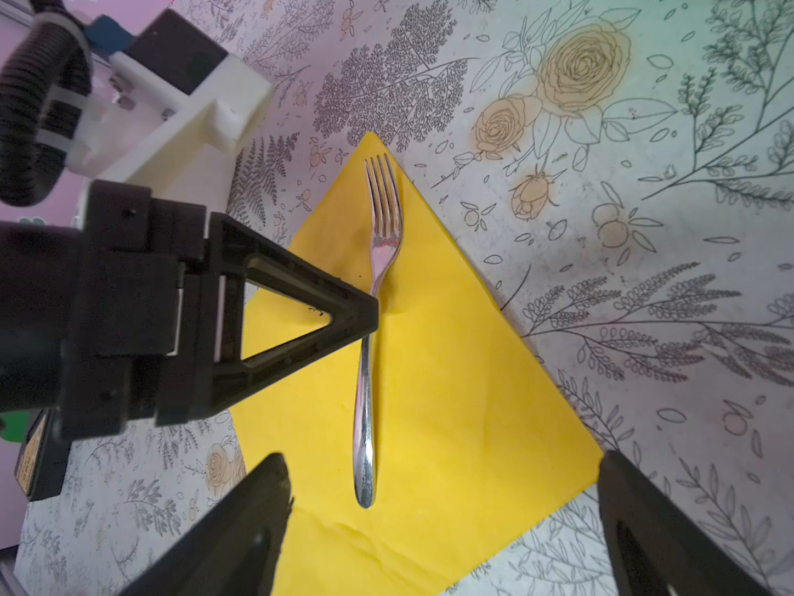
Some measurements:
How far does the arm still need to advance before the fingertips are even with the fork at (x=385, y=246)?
~4.8 in
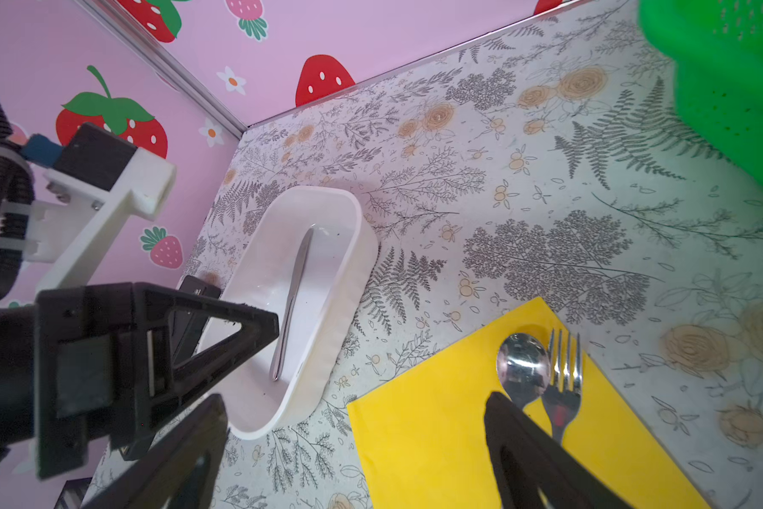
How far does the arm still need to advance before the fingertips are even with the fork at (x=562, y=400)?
~2.8 in
